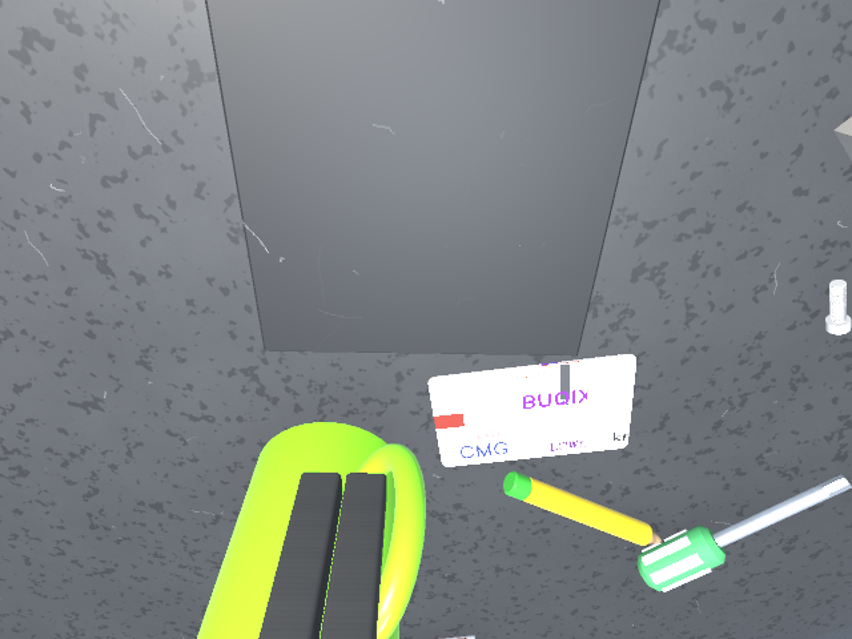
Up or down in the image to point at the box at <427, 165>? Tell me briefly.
In the picture, up.
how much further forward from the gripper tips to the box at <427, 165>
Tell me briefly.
46 millimeters in the pointing direction.
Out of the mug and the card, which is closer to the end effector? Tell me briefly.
The mug.
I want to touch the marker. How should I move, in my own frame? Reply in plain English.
93 millimeters right, 106 millimeters down and 76 millimeters forward from the fingertips.
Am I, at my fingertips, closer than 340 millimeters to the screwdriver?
yes
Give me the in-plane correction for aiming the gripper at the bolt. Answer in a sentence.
Move the gripper 175 millimeters right and 3 millimeters up.
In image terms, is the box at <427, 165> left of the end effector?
no
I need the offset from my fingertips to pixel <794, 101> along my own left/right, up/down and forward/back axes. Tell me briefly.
About 134 millimeters right, 75 millimeters up and 83 millimeters forward.
